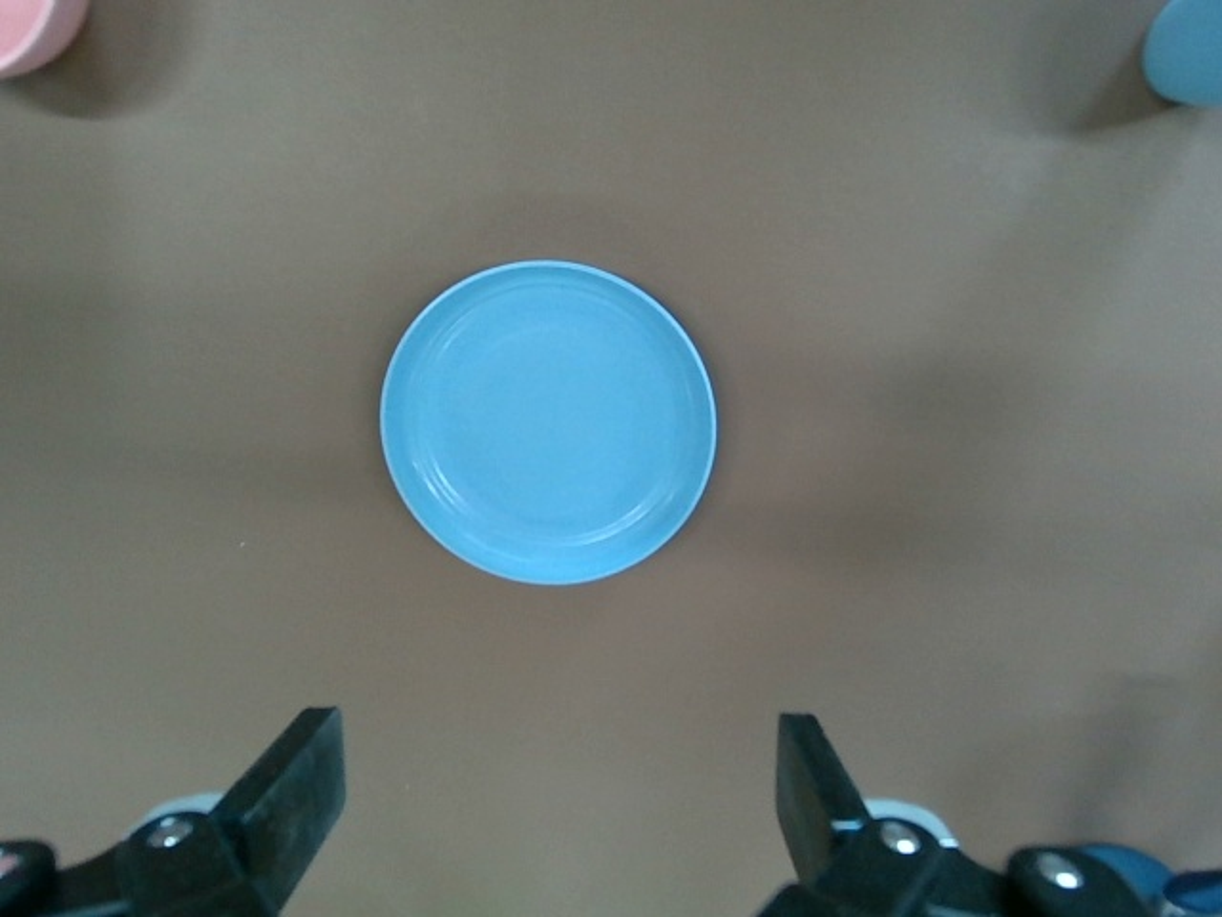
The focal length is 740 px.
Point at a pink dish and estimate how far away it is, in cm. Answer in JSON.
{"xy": [31, 48], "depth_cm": 35.5}
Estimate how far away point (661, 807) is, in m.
0.555
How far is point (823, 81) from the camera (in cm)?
39.7
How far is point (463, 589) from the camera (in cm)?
50.0
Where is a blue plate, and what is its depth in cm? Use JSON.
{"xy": [548, 415], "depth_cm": 45.6}
